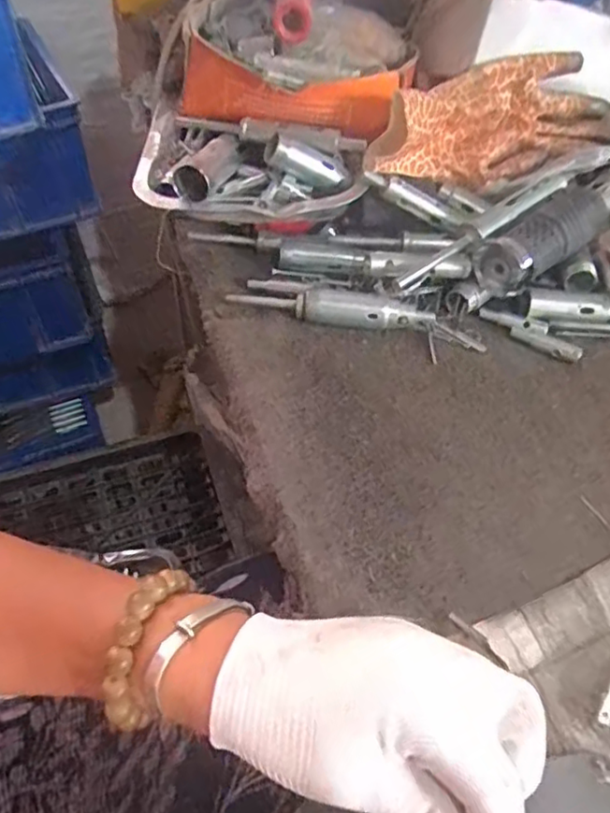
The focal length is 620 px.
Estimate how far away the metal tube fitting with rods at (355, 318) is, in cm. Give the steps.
Edge pixels: (225, 298), (484, 344)
True size ≈ 19.6 cm
Size in the image = √((484 - 225)² + (344 - 298)²) = 263 px
Depth = focal length · true size / size in the image = 620 · 19.6 / 263 = 46.2 cm
